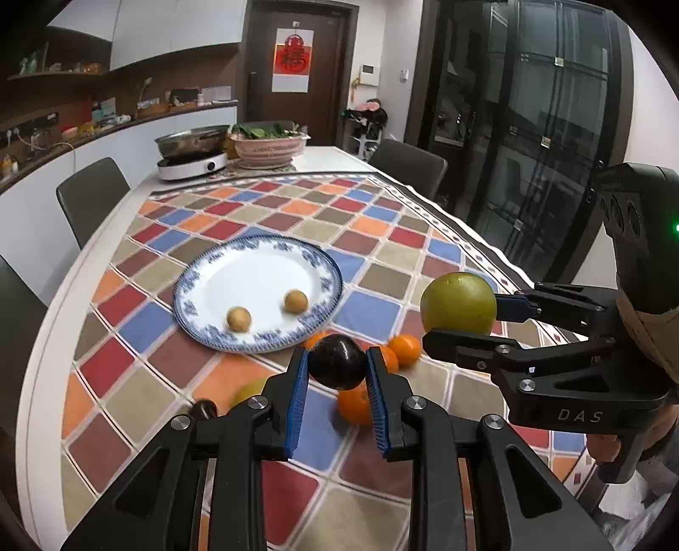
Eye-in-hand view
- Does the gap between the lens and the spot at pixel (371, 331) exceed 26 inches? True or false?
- False.
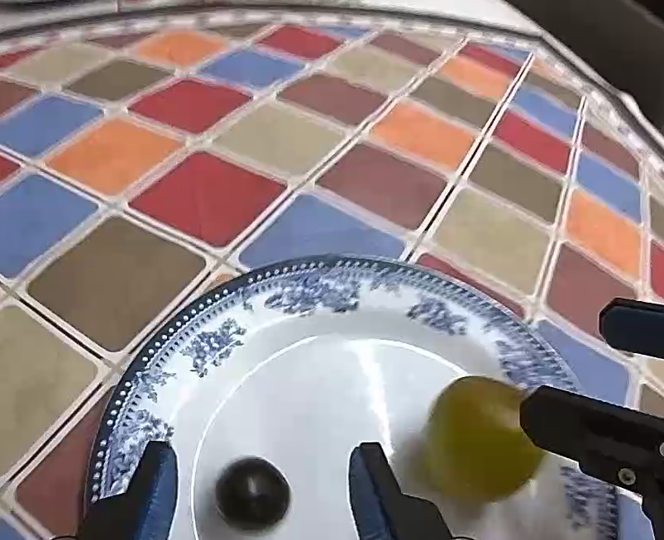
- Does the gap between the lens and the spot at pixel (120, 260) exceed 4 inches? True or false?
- True.
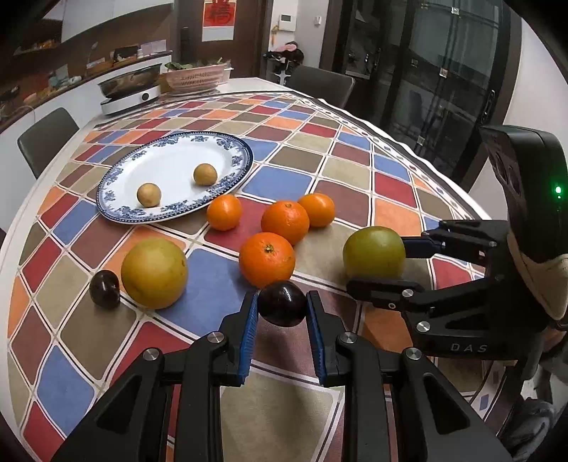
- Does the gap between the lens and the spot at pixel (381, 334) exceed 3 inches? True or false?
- True.
